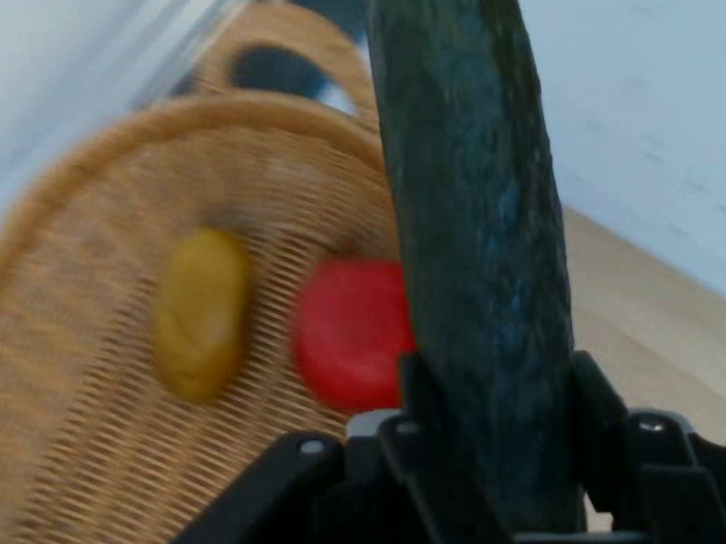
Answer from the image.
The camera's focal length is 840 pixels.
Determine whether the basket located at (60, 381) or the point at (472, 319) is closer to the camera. The point at (472, 319).
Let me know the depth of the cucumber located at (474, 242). About 15.3 centimeters.
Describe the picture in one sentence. A black gripper holds a dark green cucumber near a woven basket with a red item and a yellow-brown item inside.
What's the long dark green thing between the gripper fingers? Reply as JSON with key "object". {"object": "cucumber"}
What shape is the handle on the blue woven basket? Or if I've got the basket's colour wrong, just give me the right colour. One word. Tan
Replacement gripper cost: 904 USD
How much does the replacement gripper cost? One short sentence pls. The replacement gripper costs 904 USD.
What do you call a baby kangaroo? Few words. A joey
